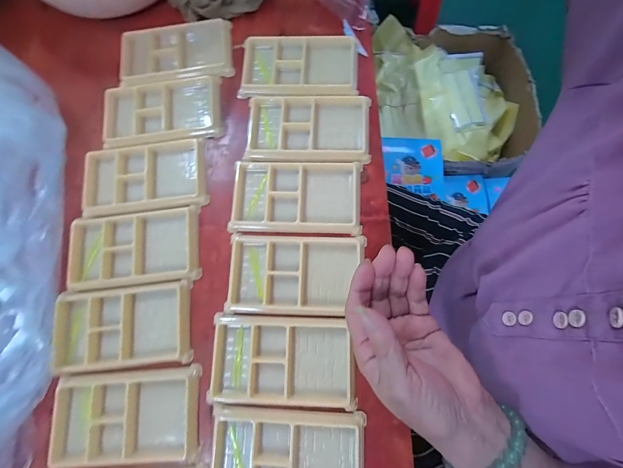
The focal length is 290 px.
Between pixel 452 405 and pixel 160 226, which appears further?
pixel 160 226

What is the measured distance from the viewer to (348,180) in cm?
31.7

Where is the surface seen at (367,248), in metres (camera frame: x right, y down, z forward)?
(0.058, 0.015, 0.301)

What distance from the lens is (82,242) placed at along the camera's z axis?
0.316m

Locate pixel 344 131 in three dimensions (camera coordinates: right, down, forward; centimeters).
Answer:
(3.8, -11.7, 33.4)

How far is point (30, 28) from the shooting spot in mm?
368

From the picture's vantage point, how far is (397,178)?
2.011ft

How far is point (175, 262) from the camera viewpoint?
0.308 metres

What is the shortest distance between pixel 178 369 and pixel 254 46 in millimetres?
369

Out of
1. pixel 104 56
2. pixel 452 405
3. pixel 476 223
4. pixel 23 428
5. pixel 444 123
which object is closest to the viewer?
pixel 452 405

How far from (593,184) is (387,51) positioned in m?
0.809

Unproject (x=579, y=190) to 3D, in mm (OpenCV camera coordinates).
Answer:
(207, -33, 226)

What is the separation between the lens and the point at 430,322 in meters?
0.240

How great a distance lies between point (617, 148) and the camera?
0.671 feet

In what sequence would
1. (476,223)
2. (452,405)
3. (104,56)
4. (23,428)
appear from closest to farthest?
(452,405) < (23,428) < (104,56) < (476,223)

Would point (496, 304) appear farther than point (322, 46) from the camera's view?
No

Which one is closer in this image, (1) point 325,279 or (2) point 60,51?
(1) point 325,279

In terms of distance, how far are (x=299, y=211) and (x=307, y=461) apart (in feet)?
0.751

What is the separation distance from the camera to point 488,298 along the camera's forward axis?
11.50 inches

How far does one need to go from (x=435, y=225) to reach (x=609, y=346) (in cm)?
30.9

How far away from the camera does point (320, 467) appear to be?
0.848ft

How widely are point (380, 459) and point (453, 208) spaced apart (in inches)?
15.25

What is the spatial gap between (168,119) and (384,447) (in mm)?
410
